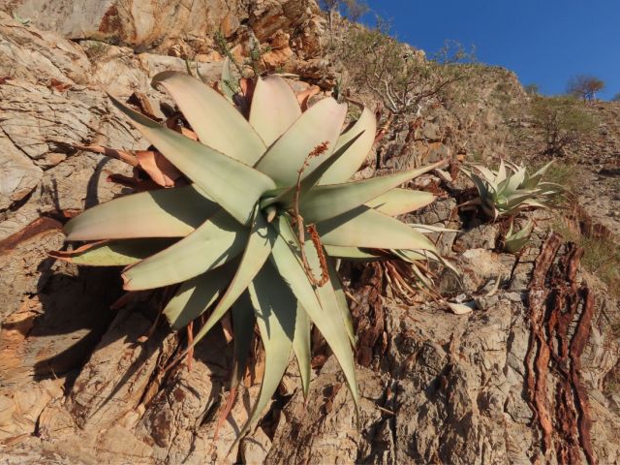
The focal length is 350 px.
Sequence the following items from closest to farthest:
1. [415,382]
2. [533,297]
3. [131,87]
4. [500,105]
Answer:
[415,382] → [533,297] → [131,87] → [500,105]

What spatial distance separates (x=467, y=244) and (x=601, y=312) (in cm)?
99

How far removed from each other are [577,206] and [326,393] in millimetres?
6125

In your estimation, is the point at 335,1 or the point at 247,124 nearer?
the point at 247,124

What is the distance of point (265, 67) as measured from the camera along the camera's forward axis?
652 centimetres

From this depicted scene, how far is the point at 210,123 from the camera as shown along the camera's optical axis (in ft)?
4.78

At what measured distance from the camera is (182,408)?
1591 mm

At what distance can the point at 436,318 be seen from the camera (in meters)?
1.99

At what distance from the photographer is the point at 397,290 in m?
2.06

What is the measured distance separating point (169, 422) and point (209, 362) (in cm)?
30

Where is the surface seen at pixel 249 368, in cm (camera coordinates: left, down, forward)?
(30, 69, 177)

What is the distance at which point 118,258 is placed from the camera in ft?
4.65

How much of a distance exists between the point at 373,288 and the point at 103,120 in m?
1.88

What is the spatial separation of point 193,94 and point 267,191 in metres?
0.49

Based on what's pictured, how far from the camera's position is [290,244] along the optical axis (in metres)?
1.44

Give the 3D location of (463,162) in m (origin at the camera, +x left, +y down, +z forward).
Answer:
(-1.69, -0.77, 3.81)

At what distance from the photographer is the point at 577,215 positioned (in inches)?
216

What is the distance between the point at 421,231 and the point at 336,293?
77 cm

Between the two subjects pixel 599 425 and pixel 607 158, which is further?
pixel 607 158

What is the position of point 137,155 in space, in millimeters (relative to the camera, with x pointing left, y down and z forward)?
(719, -320, 1469)

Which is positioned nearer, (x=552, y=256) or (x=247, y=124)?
(x=247, y=124)

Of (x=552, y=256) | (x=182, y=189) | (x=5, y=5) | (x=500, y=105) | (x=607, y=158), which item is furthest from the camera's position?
(x=500, y=105)

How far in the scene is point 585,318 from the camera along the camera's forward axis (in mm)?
1995
